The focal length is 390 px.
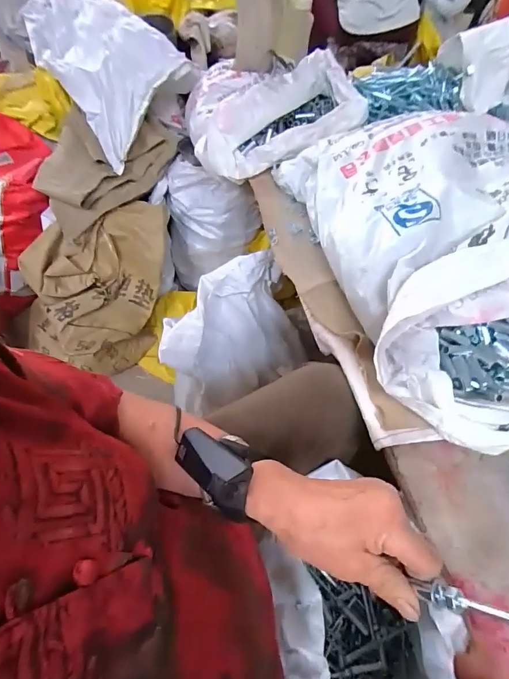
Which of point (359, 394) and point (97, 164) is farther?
point (97, 164)

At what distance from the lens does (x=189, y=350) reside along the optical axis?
2.521ft

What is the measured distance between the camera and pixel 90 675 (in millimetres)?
185

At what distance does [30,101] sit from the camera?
981mm

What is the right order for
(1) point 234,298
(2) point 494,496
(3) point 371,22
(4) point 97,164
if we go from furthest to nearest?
(3) point 371,22, (4) point 97,164, (1) point 234,298, (2) point 494,496

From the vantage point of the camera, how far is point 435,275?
47.7cm

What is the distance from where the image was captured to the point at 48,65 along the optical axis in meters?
0.99

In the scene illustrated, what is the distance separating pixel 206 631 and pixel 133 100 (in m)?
0.99

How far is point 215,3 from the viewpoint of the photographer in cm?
125.9

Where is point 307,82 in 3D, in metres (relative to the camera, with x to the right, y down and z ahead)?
(0.111, -0.543, 0.862)

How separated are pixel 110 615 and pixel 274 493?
0.14 m

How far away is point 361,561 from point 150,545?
0.14m

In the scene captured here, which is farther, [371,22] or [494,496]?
[371,22]

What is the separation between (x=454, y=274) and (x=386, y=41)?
210.6 centimetres

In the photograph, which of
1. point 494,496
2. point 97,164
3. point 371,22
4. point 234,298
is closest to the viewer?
point 494,496

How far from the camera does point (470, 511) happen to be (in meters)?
0.41

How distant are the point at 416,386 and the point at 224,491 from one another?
0.935ft

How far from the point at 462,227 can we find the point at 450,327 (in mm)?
129

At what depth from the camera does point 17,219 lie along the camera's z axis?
3.076 ft

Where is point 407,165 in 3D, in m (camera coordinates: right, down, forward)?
(0.226, -0.257, 0.606)

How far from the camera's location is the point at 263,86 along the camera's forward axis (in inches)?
32.13

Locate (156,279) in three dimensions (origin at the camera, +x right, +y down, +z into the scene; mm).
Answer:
(-246, -147, 971)

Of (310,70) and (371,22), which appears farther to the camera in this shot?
(371,22)
